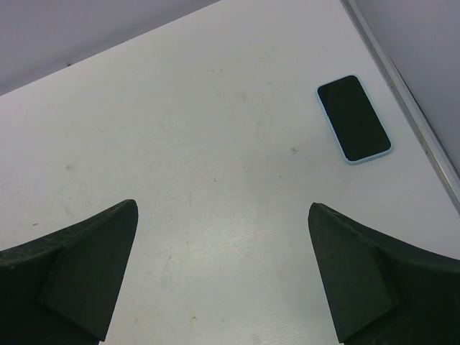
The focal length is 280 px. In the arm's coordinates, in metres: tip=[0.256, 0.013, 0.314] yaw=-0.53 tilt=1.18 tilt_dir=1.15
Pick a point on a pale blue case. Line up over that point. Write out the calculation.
Pale blue case: pixel (353, 118)
Spot straight below the gripper: (276, 241)
Gap right in the picture ~ 0.135 m
Gap up in the picture ~ 0.191 m
Picture right, in the arm's axes = (cos(yaw), sin(yaw)) = (cos(-0.53), sin(-0.53)) = (0.863, -0.506)
Picture up, in the arm's axes = (-sin(yaw), cos(yaw)) = (0.506, 0.863)
Move = gap right * picture right + gap up * picture up = 0.135 * (0.863, -0.506) + 0.191 * (0.506, 0.863) = (0.213, 0.097) m
New position = tip + move = (0.256, 0.013) + (0.213, 0.097) = (0.469, 0.110) m
Length of the move = sqrt(0.213**2 + 0.097**2) = 0.234 m
Lined up before the move (within 0.02 m)? 0.234 >= 0.02, so no
